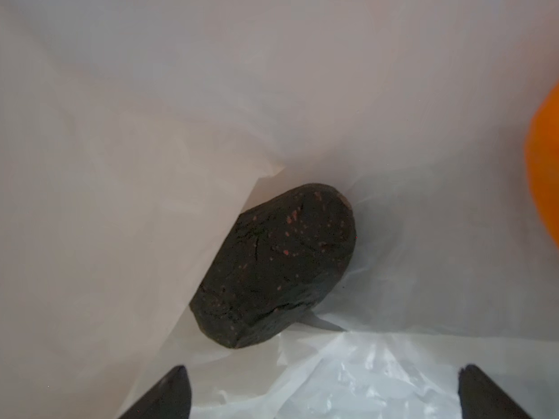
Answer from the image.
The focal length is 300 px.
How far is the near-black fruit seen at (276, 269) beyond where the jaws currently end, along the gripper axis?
3.3 centimetres.

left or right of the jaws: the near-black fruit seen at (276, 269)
Left.

